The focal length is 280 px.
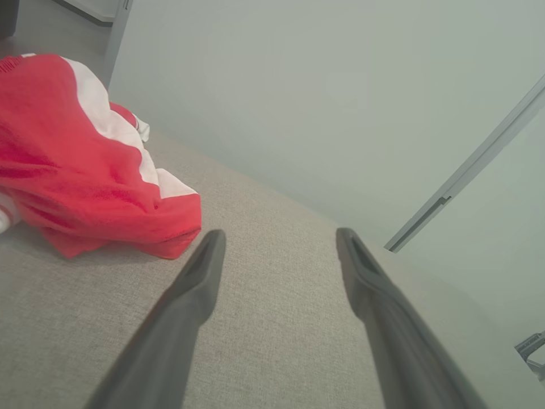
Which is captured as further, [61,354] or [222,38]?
[222,38]

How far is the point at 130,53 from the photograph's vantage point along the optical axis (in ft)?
2.271

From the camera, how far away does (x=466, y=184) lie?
0.828 metres

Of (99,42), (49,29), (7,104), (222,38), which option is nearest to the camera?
(7,104)

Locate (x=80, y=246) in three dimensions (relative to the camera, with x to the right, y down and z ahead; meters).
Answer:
(-0.142, 0.031, 0.209)

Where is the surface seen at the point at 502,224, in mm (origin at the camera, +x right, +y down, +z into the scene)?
(772, 67, 885)

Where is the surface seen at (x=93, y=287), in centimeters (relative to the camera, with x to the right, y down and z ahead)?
(-13.2, 6.2, 20.7)

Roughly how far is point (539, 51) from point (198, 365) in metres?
0.989

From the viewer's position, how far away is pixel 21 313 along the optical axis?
174 mm

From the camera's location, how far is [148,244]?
246mm

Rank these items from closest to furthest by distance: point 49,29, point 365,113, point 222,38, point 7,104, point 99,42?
point 7,104 < point 222,38 < point 365,113 < point 49,29 < point 99,42

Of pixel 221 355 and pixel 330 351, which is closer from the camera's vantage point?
pixel 221 355

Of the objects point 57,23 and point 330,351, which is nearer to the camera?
point 330,351

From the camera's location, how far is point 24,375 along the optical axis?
15.3cm

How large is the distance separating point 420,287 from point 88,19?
306.0 cm

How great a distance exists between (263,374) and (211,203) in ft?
0.707

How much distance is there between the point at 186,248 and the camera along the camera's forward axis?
0.273 metres

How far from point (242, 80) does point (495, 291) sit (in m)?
1.193

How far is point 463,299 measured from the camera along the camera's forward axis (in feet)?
1.991

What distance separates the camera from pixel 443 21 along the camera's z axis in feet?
2.097

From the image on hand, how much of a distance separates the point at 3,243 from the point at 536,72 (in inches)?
41.76

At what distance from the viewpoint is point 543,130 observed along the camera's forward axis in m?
0.738

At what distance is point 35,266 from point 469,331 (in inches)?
24.46
